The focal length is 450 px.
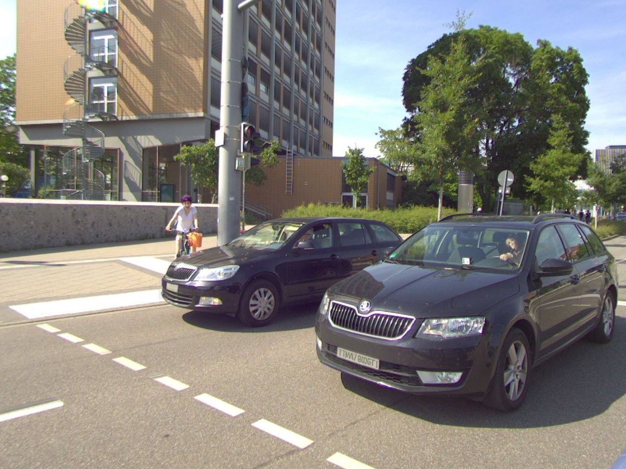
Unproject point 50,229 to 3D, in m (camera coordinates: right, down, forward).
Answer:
(-7.87, -0.14, 12.99)

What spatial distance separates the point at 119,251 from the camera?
12.7 m

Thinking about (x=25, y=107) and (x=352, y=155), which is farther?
(x=25, y=107)

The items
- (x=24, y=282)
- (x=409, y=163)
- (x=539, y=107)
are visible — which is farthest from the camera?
(x=539, y=107)

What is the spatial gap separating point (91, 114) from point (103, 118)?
7.67ft

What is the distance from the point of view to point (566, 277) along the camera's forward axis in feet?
13.6

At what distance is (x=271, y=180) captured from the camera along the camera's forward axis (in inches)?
1383

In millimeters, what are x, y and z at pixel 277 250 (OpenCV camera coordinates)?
(-502, 216, 6297)

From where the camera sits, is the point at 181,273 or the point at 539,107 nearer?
the point at 181,273

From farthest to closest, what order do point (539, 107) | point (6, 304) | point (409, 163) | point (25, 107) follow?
point (539, 107)
point (25, 107)
point (409, 163)
point (6, 304)

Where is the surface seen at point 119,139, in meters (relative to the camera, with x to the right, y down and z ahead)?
(-15.17, -7.16, 34.02)

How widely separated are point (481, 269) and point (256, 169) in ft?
89.1

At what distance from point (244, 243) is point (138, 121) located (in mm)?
30537

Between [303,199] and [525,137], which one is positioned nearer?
[303,199]

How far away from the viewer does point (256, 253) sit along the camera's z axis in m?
6.07

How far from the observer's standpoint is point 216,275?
580 cm

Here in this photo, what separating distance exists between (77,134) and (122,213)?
20838 mm

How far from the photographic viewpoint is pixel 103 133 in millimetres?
34367

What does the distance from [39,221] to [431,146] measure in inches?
494

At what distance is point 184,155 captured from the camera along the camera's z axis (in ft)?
94.8

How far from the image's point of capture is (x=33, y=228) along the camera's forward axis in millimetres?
12497

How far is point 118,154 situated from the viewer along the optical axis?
3414cm

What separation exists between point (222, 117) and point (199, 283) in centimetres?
409
